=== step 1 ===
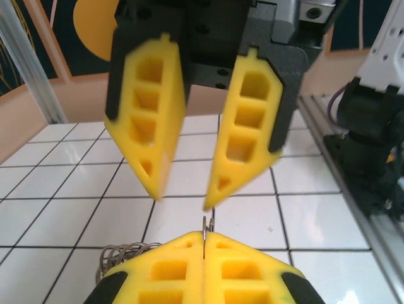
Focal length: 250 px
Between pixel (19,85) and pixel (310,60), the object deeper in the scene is pixel (19,85).
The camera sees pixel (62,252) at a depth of 0.356 m.
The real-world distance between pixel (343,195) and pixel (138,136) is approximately 0.377 m.
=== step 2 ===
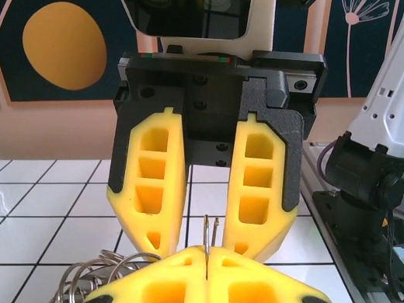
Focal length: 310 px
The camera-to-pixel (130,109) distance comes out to 0.128 m.
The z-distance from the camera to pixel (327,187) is 0.564 m.
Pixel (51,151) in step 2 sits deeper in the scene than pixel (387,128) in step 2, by 0.399 m.
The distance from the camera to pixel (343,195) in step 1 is 0.382 m.
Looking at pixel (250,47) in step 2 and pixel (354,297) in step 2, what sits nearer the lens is pixel (250,47) in step 2.
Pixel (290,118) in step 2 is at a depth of 0.124 m.
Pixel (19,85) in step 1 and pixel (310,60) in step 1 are 0.801 m apart.
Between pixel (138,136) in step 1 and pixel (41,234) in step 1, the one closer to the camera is pixel (138,136) in step 1.
